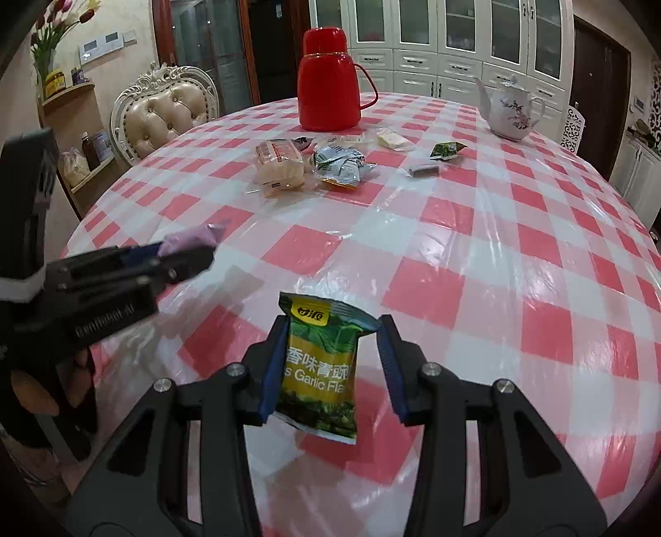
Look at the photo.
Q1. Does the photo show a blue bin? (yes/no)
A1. no

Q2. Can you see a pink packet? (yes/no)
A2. yes

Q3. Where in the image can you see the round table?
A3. (495, 268)

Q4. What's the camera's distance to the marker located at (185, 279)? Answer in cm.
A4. not in view

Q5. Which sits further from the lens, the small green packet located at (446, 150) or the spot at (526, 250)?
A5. the small green packet located at (446, 150)

